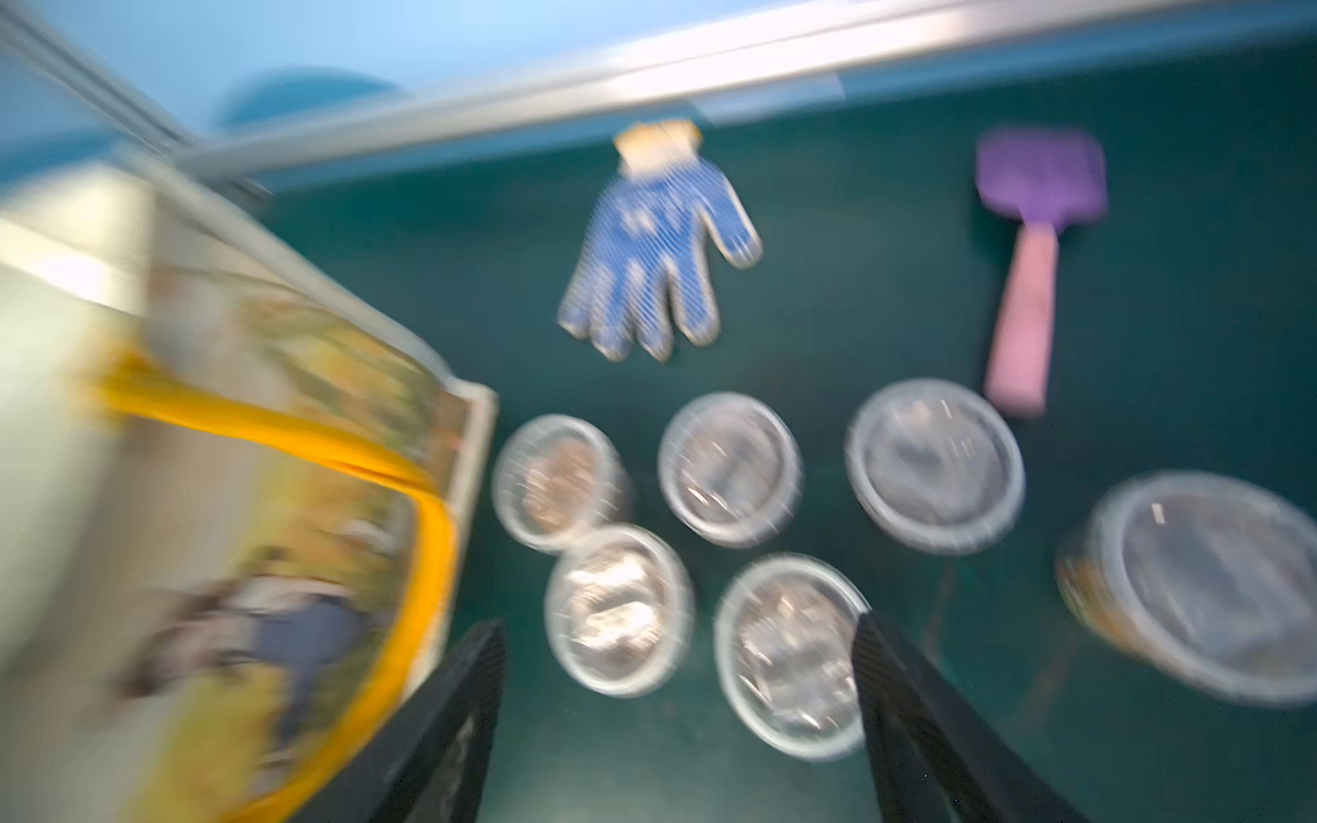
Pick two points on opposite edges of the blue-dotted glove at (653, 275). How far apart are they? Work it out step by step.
True size ≈ 19.3 cm
Opposite edges: (609, 358), (713, 165)
Apparent size = √((713 − 609)² + (358 − 165)²) = 219 px
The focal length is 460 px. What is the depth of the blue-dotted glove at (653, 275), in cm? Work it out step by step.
Depth = focal length × true size / apparent size = 460 × 19.3 / 219 = 40.5 cm
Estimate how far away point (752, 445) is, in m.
0.255
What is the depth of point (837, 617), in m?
0.212
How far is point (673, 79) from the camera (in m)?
0.397
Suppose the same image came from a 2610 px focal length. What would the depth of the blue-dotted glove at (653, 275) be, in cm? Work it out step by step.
Depth = focal length × true size / apparent size = 2610 × 19.3 / 219 = 230.0 cm
